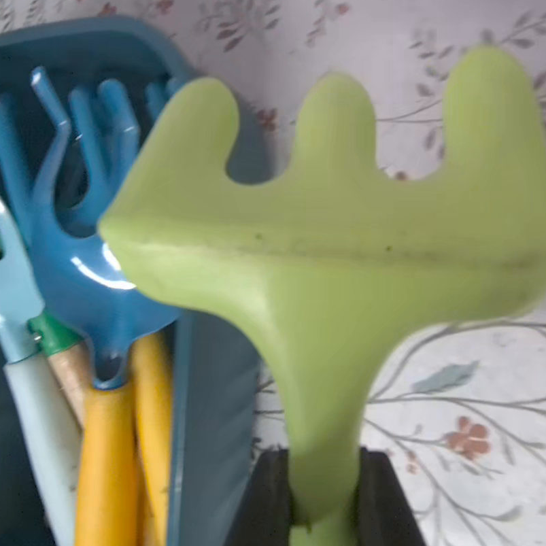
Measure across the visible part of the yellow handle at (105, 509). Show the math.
True size ≈ 2.4 cm
Opposite edges: (76, 508), (137, 511)
Size in the image = √((137 − 76)² + (511 − 508)²) = 61 px
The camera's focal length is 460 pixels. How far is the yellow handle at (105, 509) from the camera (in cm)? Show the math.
Distance from the camera = focal length × true size ÷ size in the image = 460 × 2.4 ÷ 61 = 18.1 cm
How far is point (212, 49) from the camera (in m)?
0.235
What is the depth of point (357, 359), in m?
0.074
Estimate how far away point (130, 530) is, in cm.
19.4
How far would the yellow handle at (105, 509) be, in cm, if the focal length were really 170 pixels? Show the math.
Distance from the camera = focal length × true size ÷ size in the image = 170 × 2.4 ÷ 61 = 6.7 cm
